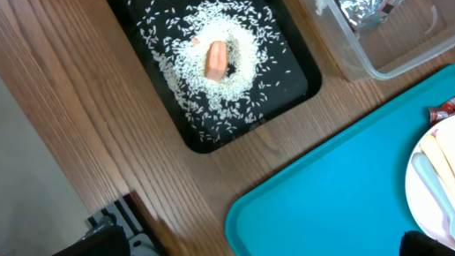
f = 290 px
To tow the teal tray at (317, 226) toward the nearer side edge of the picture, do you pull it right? yes
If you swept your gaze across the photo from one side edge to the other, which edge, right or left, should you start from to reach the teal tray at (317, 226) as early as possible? right
